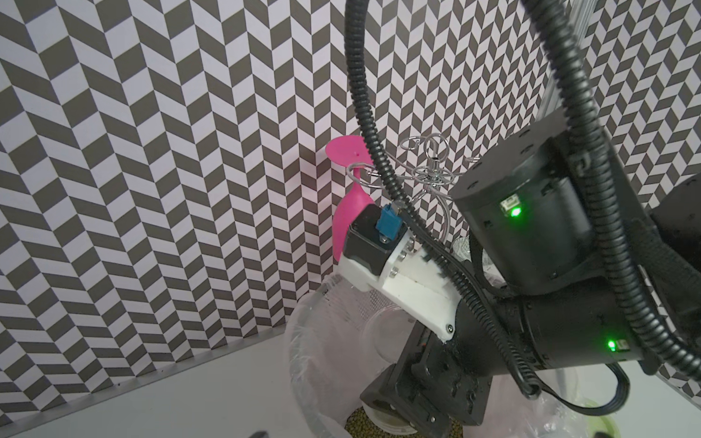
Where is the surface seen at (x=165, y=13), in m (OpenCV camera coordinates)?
(-0.175, -0.186, 0.385)

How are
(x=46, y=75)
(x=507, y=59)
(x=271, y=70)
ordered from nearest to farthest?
(x=46, y=75) → (x=271, y=70) → (x=507, y=59)

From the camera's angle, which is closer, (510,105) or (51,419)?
(51,419)

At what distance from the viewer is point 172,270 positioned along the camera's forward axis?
0.497 meters

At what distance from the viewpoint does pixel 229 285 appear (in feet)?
1.785

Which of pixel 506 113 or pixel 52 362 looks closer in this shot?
pixel 52 362

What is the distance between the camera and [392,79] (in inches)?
19.90

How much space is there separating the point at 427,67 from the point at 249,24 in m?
0.258

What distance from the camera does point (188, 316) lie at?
21.15 inches

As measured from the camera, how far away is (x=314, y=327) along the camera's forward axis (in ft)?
0.978

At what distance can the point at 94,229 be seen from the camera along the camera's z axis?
441mm

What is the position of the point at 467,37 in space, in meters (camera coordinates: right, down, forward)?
(0.194, -0.274, 0.525)

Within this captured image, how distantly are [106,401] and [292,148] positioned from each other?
43.5cm

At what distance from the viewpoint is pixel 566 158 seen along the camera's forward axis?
0.115 metres

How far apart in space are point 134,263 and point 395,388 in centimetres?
41.8

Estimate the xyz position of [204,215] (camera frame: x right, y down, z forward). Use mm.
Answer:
(-191, 0, 483)

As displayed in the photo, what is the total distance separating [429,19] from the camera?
48.6cm

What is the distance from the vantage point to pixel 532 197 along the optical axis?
12.2cm

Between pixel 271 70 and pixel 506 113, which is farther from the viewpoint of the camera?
pixel 506 113

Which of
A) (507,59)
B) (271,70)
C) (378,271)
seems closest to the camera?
(378,271)

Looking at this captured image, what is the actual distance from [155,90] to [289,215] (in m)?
0.208

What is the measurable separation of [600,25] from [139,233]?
33.26 inches

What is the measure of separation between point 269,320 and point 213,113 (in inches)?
13.32
